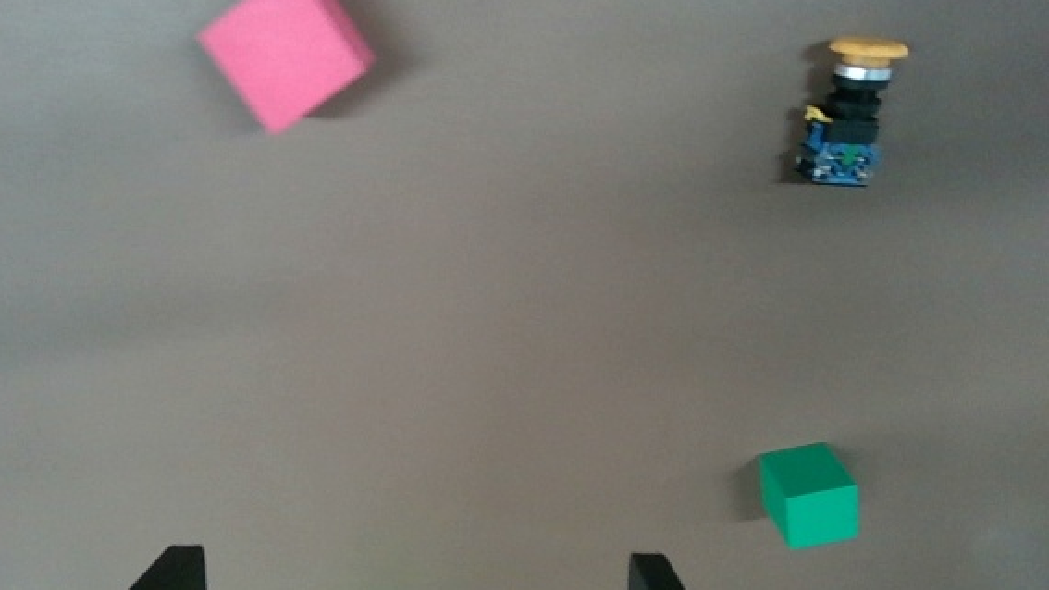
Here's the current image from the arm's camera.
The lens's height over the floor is 0.437 m.
